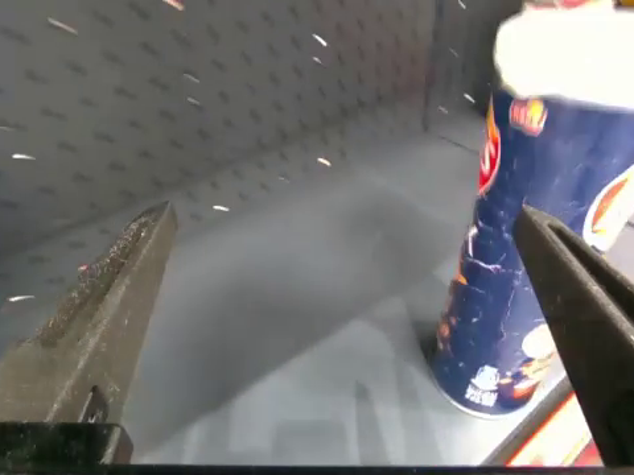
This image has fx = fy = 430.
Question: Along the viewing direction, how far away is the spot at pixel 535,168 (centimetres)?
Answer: 14.6 cm.

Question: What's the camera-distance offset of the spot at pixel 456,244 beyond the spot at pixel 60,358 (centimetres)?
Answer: 27.9 cm.

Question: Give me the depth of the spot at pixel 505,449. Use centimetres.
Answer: 25.3 cm.

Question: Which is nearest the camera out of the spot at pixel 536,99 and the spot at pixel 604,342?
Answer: The spot at pixel 604,342.

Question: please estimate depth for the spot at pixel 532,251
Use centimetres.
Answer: 11.3 cm.

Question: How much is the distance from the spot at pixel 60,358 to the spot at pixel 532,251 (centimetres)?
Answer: 10.9 cm.

